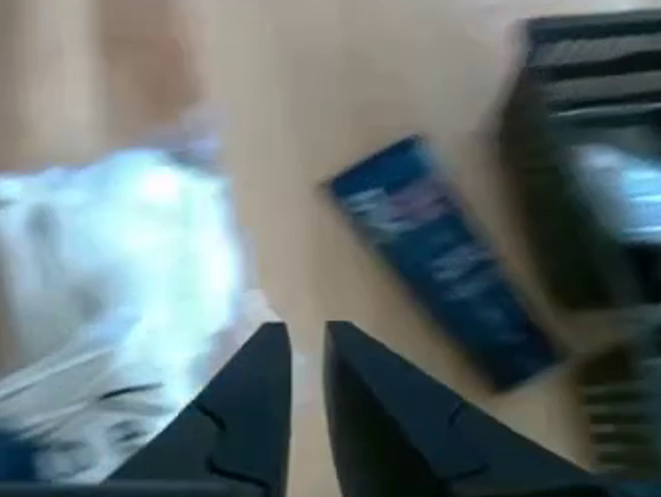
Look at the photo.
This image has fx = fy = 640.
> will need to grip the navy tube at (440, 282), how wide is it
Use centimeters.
3.5 centimeters
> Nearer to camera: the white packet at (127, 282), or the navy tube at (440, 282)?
the white packet
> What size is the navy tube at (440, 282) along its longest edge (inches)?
4.0 inches
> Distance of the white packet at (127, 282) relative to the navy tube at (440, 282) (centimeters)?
11.3 centimeters
